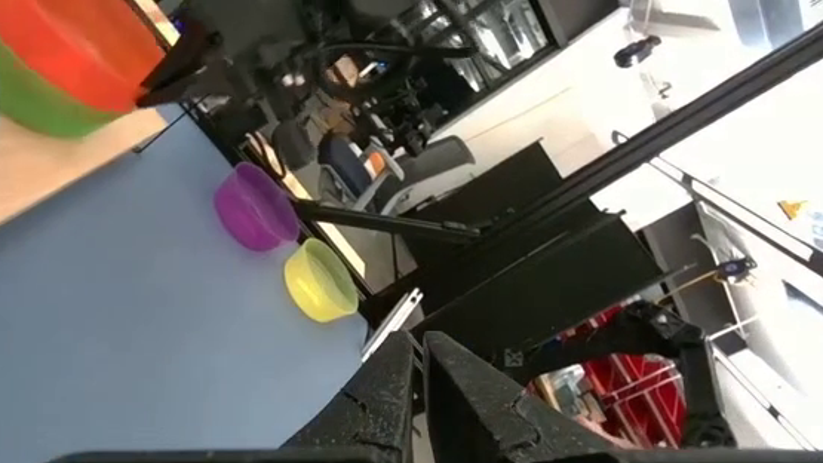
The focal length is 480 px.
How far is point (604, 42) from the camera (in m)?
4.595
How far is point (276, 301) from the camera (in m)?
0.597
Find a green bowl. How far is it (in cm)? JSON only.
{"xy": [37, 104], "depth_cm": 31.9}
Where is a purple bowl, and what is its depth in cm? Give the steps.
Location: (252, 201)
Endpoints: (226, 181), (286, 241)
Size in the image = √((286 − 226)² + (241 − 181)²) = 85 px
Real size ≈ 10.5 cm
Distance = focal length × real size / size in the image = 480 × 10.5 / 85 = 59.3 cm
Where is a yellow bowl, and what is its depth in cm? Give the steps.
Location: (321, 287)
Endpoints: (292, 255), (350, 314)
Size in the image = √((350 − 292)² + (314 − 255)²) = 83 px
Real size ≈ 11.4 cm
Distance = focal length × real size / size in the image = 480 × 11.4 / 83 = 65.9 cm
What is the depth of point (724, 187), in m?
3.343
